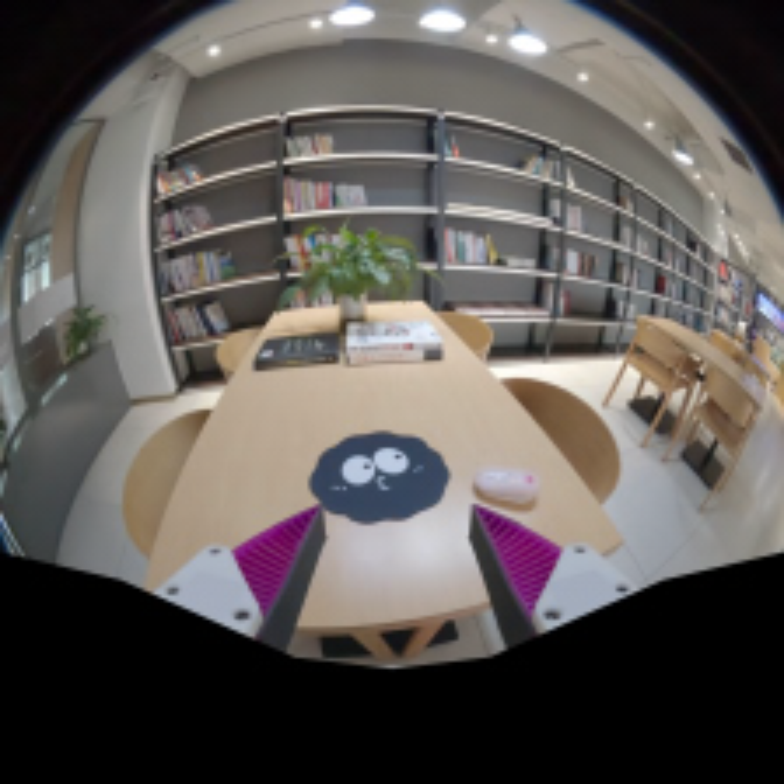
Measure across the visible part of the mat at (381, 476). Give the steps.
True size ≈ 21.9 cm
Endpoints: (309, 486), (445, 469)
Apparent size = √((445 - 309)² + (486 - 469)²) = 137 px
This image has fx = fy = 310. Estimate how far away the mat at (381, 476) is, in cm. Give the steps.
Distance = focal length × true size / apparent size = 310 × 21.9 / 137 = 49.6 cm
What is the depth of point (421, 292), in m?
2.451
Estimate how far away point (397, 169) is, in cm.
192.0
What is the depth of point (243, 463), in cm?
49.1
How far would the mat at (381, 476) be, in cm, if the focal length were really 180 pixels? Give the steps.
Distance = focal length × true size / apparent size = 180 × 21.9 / 137 = 28.8 cm
